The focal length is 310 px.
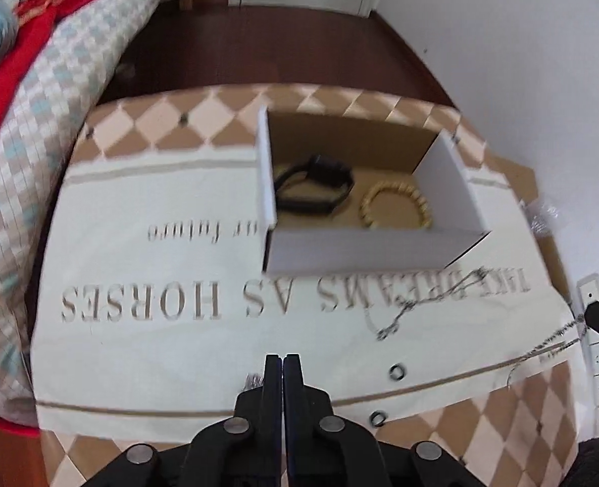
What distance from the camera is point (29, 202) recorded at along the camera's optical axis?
0.265 m

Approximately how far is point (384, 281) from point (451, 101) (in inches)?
50.28

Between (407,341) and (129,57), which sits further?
(129,57)

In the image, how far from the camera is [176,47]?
1.181m

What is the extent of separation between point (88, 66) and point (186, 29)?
1.253m

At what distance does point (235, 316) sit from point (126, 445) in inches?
5.26

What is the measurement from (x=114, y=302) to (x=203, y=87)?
3.496 ft

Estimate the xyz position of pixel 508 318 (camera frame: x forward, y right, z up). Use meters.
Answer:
(0.268, 0.224, -0.071)

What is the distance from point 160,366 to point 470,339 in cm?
26.9

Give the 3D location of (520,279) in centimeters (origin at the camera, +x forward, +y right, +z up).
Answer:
(29.6, 26.2, -3.3)

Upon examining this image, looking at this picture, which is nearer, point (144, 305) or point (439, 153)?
point (144, 305)

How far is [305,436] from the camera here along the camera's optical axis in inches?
2.54

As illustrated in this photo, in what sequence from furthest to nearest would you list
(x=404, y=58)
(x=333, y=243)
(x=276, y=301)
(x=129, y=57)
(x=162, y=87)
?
1. (x=404, y=58)
2. (x=129, y=57)
3. (x=162, y=87)
4. (x=276, y=301)
5. (x=333, y=243)

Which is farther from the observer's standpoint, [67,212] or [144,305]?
[67,212]

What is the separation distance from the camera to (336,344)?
0.229 metres

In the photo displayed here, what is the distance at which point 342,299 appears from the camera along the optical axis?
24.7cm

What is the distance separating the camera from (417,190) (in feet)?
1.047

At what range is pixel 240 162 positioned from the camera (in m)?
0.299

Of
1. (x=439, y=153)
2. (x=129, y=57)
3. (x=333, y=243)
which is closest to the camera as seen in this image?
(x=333, y=243)

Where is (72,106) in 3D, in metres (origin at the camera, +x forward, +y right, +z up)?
(0.343, -0.334, 0.222)

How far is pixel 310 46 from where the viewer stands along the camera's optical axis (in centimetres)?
131.5

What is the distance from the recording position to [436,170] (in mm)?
287

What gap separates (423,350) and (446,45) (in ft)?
4.753
